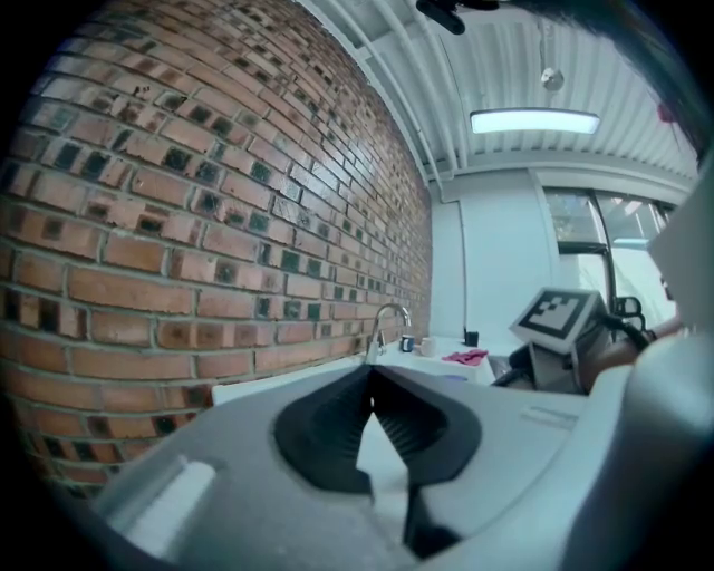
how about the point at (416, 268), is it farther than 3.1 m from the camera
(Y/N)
N.

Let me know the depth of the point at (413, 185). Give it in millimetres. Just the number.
1261

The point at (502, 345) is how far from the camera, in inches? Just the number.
46.7

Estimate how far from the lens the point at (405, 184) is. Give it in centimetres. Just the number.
109.8

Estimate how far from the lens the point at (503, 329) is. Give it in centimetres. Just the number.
131.3

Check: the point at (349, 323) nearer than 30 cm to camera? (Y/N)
N.

